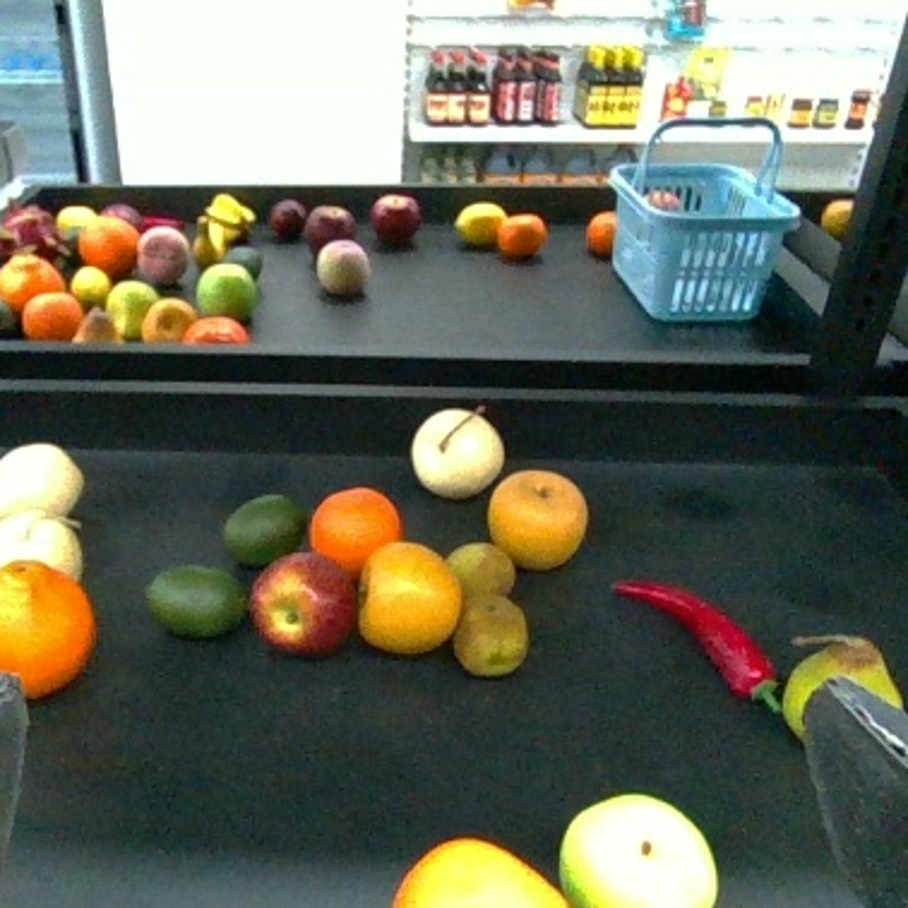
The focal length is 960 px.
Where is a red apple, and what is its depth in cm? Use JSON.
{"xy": [303, 604], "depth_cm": 70.9}
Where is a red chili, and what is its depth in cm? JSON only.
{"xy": [702, 632], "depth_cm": 74.5}
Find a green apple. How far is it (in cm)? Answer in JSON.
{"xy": [640, 875], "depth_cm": 50.4}
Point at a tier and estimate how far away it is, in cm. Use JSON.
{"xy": [279, 822], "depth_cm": 60.8}
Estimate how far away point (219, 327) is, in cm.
119.5
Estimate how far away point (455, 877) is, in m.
0.484
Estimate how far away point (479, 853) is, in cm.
49.7
